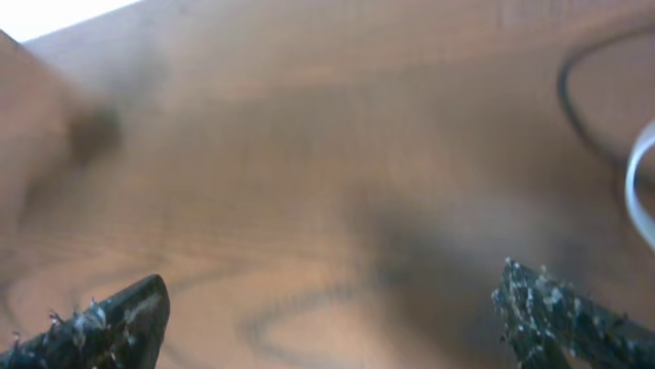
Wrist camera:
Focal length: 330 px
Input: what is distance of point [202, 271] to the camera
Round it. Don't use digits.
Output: Twenty-five centimetres.
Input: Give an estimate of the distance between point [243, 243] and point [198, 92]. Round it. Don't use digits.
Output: Twenty-two centimetres.
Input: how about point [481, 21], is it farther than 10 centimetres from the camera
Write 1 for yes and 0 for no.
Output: 1
